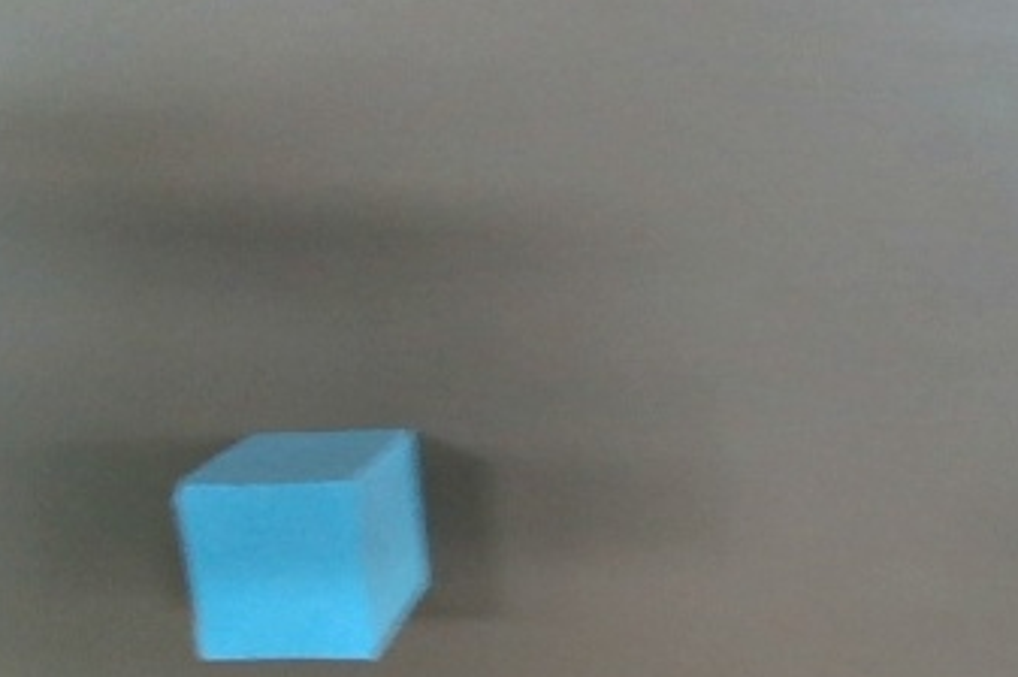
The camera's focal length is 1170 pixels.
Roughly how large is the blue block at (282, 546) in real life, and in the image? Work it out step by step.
Physical span ≈ 8.4 cm
Endpoints: (181, 550), (428, 542)
Span in pixels = √((428 − 181)² + (550 − 542)²) = 247 px
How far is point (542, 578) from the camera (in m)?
0.420
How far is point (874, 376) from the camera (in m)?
0.392
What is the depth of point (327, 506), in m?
0.355
